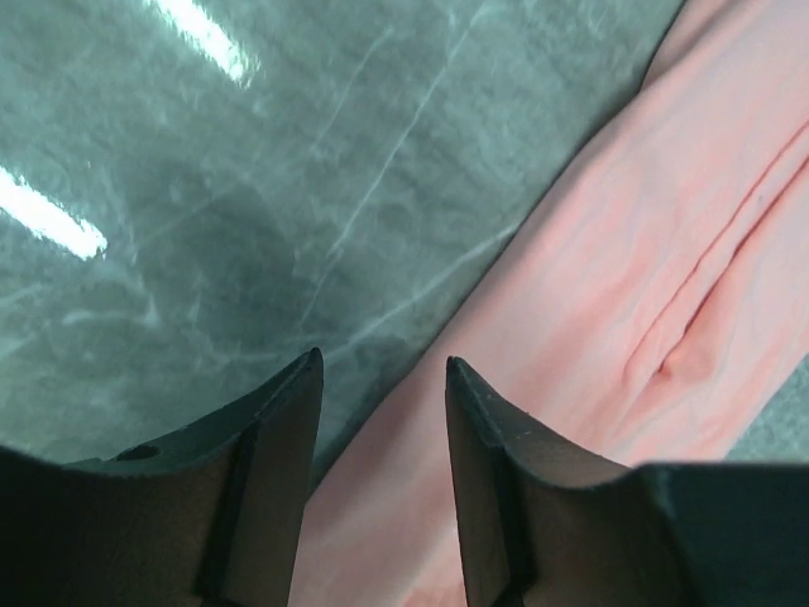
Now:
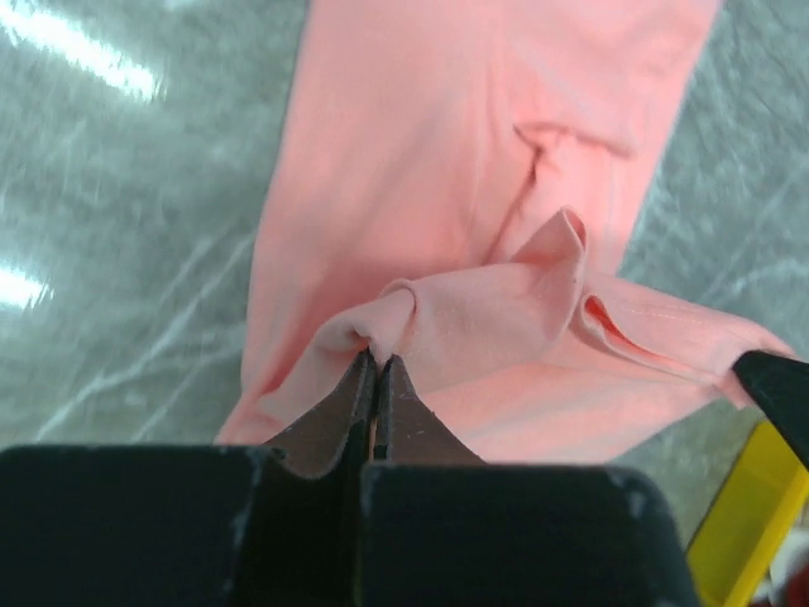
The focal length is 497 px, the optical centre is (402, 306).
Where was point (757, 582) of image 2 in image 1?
out of view
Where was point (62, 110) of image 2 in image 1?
out of view
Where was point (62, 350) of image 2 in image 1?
[510, 178]
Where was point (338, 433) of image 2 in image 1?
on the gripper
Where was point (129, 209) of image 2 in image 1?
[613, 51]
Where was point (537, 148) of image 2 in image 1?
out of view
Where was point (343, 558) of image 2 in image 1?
on the gripper
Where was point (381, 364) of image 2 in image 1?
on the gripper
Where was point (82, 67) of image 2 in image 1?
out of view
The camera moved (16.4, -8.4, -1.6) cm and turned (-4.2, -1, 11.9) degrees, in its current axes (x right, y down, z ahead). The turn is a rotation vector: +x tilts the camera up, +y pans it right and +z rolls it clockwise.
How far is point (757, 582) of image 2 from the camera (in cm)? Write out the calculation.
In image 1: out of view, so can't triangulate
Depth by eye ≈ 42.7 cm
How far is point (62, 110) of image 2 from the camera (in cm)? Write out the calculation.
In image 1: out of view, so can't triangulate
Depth by eye ≈ 17.2 cm
